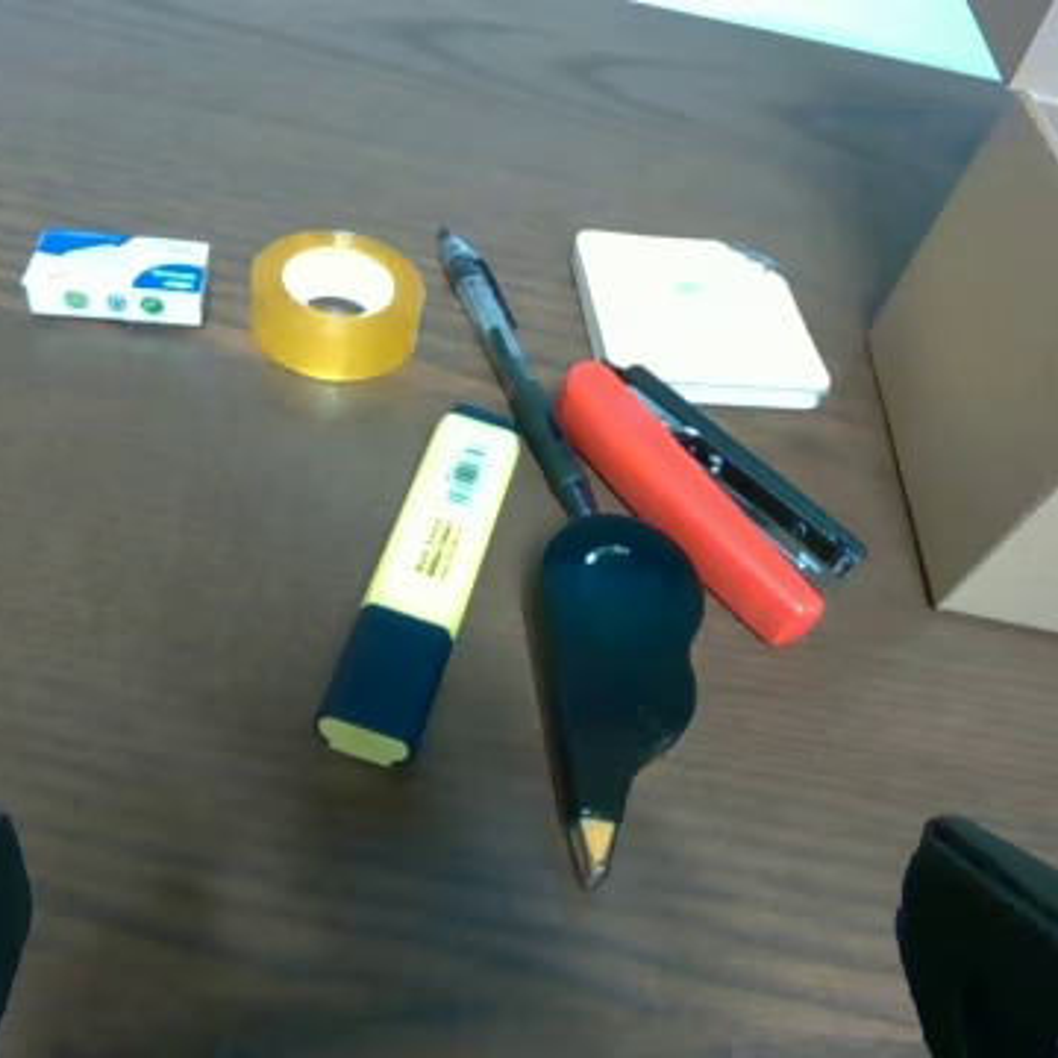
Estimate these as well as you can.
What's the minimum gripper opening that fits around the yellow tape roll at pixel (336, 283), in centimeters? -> 5.3
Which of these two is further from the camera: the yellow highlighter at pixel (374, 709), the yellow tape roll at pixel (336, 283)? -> yellow tape roll
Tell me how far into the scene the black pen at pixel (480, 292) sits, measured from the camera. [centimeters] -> 32.9
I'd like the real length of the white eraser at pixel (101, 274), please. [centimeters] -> 5.3
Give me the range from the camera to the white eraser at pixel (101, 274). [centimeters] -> 29.3
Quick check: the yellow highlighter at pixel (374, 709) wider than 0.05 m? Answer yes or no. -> No.
